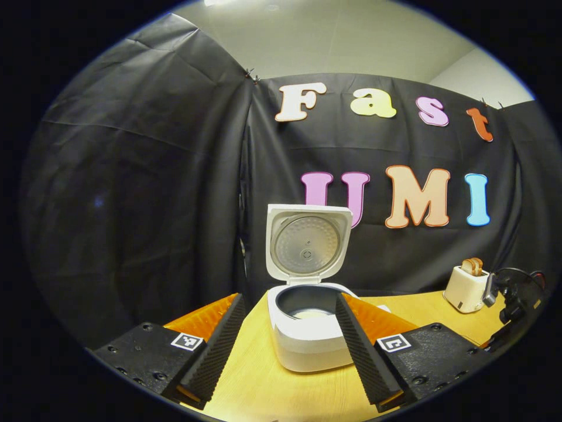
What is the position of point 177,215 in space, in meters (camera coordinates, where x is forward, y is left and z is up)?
(0.539, 0.336, -0.015)

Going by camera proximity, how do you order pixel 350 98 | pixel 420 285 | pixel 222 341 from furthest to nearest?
pixel 350 98, pixel 420 285, pixel 222 341

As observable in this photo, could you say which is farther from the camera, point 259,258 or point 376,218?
point 259,258

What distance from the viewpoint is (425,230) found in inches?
26.30

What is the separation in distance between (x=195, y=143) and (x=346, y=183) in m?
0.655

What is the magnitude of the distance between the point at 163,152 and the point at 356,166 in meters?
0.760

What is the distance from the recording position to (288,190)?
2.870ft

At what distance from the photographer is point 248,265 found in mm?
857

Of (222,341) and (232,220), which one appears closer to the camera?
(222,341)

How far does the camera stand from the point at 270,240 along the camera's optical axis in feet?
1.552

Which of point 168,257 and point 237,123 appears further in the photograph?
point 237,123

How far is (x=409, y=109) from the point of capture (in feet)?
2.162

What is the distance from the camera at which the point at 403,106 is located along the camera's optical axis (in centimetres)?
66.7

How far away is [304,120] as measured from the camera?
84.3cm

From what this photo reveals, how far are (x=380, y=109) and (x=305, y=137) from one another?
42.6 cm

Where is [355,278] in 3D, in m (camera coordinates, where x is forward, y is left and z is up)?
(0.785, -0.351, -0.363)

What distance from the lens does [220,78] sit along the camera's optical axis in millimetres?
633

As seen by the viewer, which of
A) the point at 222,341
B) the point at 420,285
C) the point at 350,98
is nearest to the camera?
the point at 222,341

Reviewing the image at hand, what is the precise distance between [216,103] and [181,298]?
2.886 ft

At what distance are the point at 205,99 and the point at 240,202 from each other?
0.549m

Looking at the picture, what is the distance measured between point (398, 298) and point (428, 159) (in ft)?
2.379

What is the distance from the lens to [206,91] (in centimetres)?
57.6

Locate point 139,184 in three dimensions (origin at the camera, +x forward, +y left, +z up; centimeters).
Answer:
(38.4, 37.4, 8.0)
